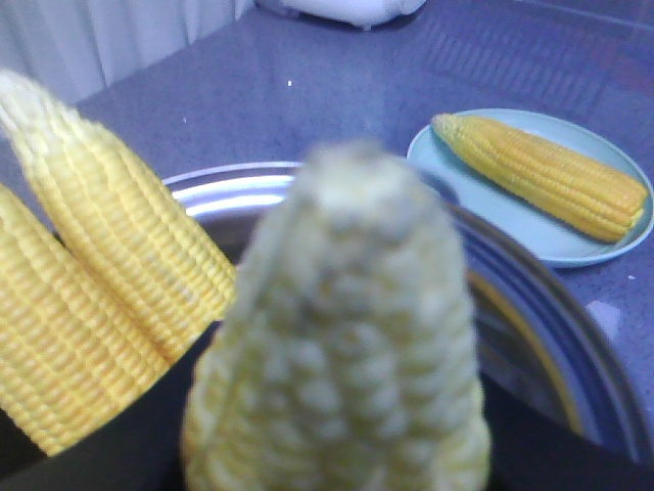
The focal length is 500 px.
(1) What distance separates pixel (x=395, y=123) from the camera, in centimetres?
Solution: Pixel (x=395, y=123) sits about 53.9 centimetres away.
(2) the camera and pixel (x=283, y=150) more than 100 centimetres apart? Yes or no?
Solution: no
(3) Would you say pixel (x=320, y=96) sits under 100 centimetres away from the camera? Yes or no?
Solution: yes
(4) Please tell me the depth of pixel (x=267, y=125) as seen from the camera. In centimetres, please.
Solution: That's 53.6 centimetres.
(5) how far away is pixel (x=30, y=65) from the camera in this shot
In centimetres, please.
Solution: That's 50.4 centimetres.
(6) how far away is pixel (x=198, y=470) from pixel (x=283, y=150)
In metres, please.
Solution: approx 0.441 metres
